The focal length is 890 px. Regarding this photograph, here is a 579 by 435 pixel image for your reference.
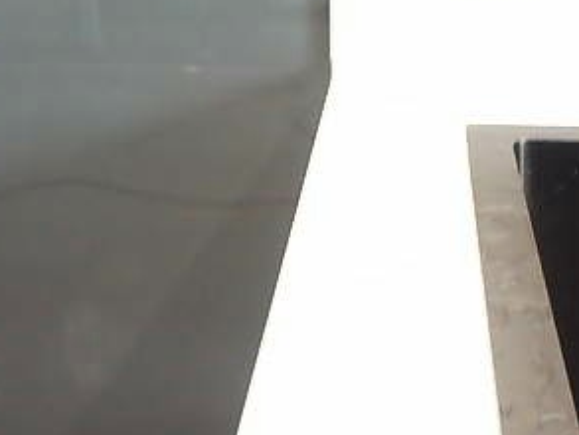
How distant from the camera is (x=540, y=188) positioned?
0.502 meters

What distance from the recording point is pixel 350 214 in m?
0.415

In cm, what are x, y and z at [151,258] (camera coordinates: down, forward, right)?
(3.1, 72.5, -10.8)

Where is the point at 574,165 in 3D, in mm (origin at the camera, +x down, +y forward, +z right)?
(-29, 492, 160)

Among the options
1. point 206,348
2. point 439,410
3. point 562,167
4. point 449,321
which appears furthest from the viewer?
point 206,348

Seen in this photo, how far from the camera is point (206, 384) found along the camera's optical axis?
0.776m

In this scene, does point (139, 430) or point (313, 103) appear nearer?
point (313, 103)

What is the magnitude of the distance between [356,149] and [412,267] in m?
0.133

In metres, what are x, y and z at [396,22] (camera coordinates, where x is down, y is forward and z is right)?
(-0.132, 0.598, 0.072)

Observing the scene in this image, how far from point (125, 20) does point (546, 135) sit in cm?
30.9

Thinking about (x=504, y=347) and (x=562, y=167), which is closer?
(x=504, y=347)

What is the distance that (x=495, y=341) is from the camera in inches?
12.35

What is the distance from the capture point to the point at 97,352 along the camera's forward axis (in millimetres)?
774

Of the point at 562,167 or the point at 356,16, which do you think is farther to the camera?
the point at 356,16

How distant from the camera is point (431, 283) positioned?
357 millimetres

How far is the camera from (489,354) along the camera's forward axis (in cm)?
31.0

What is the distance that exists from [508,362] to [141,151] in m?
0.432

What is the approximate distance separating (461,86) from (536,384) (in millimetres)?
330

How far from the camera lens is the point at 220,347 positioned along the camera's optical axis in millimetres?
757

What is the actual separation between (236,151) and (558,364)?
0.405 meters

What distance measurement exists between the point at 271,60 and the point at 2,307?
0.313 m

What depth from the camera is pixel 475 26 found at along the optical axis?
1.949 ft

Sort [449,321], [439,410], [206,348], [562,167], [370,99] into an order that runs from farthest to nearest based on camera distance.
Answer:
1. [206,348]
2. [370,99]
3. [562,167]
4. [449,321]
5. [439,410]
